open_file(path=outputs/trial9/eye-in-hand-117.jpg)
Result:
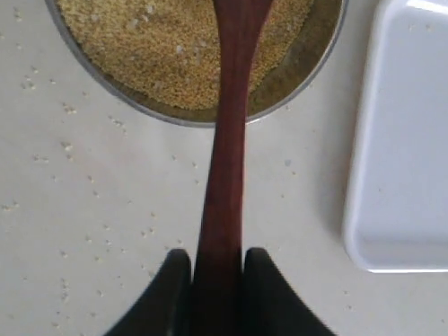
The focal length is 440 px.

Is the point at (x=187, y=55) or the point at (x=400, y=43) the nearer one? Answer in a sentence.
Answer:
The point at (x=187, y=55) and the point at (x=400, y=43) differ in depth, and the closer of them is the point at (x=187, y=55).
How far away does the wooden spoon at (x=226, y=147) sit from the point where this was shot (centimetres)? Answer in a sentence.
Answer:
The wooden spoon at (x=226, y=147) sits 10.8 cm from the camera.
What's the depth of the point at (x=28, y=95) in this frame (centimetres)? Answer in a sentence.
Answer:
Looking through the camera, the point at (x=28, y=95) is about 23.2 cm away.
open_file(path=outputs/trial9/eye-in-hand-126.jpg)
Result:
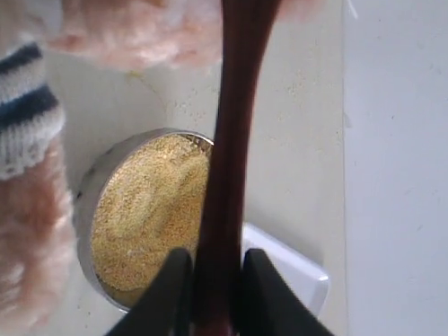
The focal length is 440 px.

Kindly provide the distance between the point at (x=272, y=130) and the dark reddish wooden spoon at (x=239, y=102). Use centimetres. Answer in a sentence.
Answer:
The point at (x=272, y=130) and the dark reddish wooden spoon at (x=239, y=102) are 39.6 cm apart.
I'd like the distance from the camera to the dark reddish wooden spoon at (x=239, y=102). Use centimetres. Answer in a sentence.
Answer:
The dark reddish wooden spoon at (x=239, y=102) is at a depth of 10.7 cm.
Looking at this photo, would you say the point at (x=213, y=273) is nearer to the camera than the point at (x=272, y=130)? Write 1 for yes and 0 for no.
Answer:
1
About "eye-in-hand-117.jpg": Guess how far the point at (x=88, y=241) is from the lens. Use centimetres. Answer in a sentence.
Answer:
As far as I can tell, the point at (x=88, y=241) is 25.5 cm from the camera.
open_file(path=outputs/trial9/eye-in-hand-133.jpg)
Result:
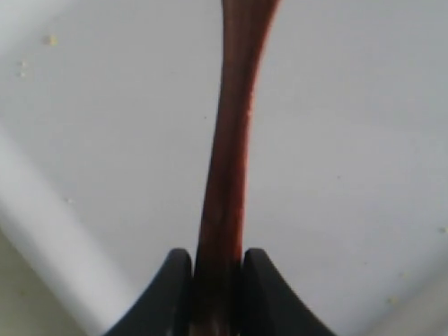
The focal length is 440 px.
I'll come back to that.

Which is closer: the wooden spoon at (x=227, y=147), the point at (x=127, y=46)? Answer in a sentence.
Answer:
In the comparison between the wooden spoon at (x=227, y=147) and the point at (x=127, y=46), the closer to the camera is the wooden spoon at (x=227, y=147).
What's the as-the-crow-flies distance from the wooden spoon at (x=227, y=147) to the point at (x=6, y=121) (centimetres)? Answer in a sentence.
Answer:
The estimated distance from the point at (x=6, y=121) to the wooden spoon at (x=227, y=147) is 9.3 cm.
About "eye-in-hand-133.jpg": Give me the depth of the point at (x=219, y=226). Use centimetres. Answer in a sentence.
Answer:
The distance between the camera and the point at (x=219, y=226) comes out to 10.6 cm.
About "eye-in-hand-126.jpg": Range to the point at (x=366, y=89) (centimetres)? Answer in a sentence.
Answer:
The z-distance from the camera to the point at (x=366, y=89) is 56.6 cm.
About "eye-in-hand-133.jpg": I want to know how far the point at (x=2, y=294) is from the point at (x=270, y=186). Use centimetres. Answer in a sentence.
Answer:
Between the point at (x=2, y=294) and the point at (x=270, y=186), the distance is 10.4 cm.
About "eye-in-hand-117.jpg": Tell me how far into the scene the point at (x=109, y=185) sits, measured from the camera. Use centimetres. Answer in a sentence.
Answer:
The distance between the camera and the point at (x=109, y=185) comes out to 25.4 cm.
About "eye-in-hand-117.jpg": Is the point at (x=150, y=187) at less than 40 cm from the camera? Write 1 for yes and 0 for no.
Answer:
1
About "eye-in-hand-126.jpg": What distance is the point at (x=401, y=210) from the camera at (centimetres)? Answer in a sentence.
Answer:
The point at (x=401, y=210) lies at roughly 58.6 cm from the camera.
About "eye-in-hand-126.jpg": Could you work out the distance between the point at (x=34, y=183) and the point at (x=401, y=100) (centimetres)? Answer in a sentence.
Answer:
Going straight from the point at (x=34, y=183) to the point at (x=401, y=100) covers 49.9 cm.
